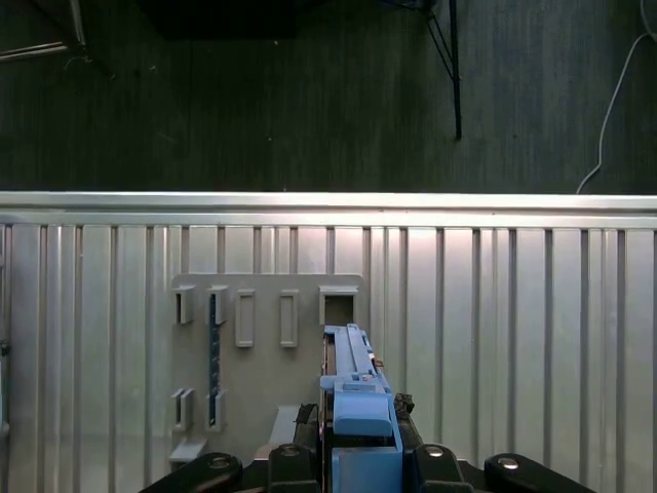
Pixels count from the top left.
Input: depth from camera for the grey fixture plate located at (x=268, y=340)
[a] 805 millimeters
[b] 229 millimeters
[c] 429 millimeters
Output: c
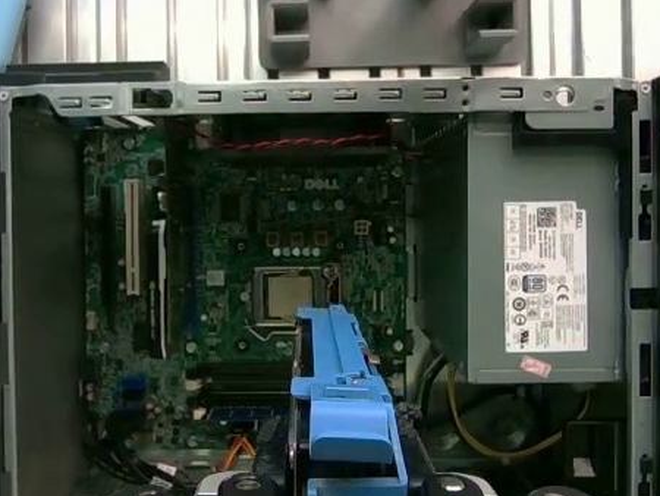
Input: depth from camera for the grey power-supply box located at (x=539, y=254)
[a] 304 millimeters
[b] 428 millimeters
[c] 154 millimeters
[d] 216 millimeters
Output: a
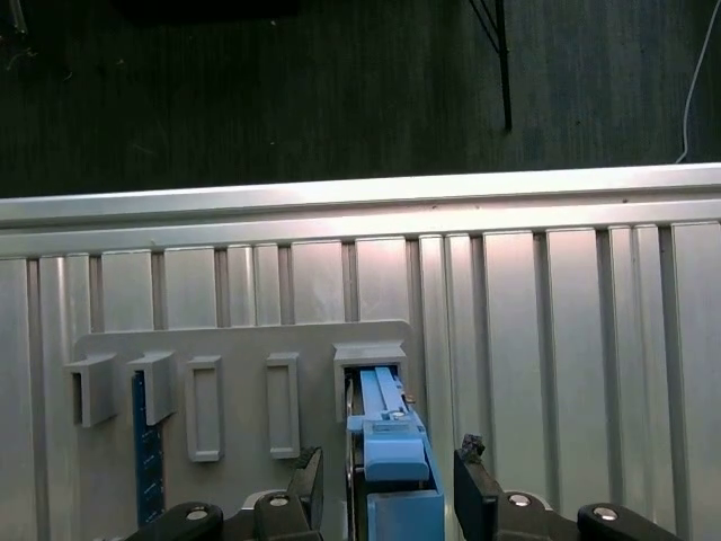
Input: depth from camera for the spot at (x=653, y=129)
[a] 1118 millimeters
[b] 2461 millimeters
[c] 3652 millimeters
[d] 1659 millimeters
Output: a
